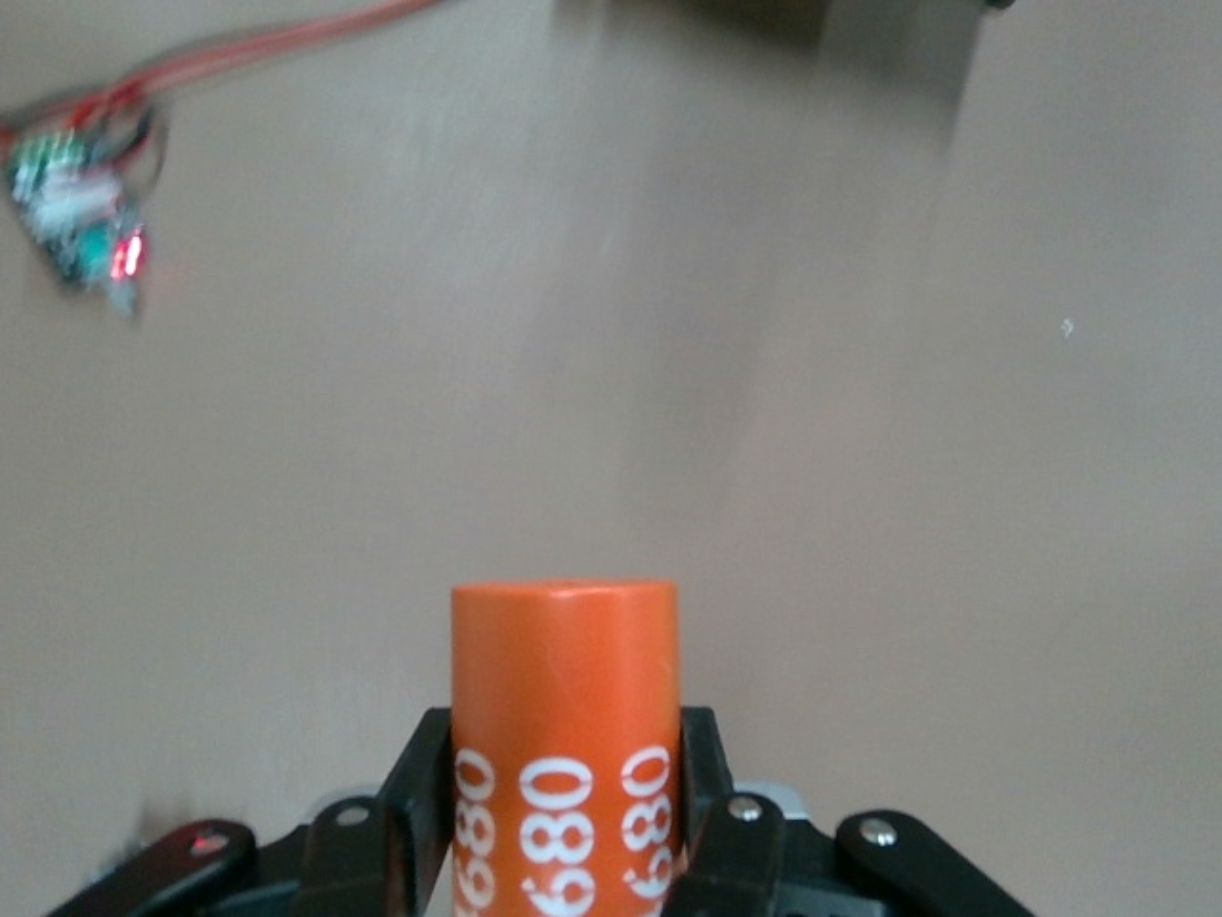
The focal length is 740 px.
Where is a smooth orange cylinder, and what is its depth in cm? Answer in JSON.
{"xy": [566, 663], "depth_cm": 12.6}
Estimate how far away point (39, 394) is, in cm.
29.3
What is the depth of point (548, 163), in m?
0.32
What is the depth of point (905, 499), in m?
0.34
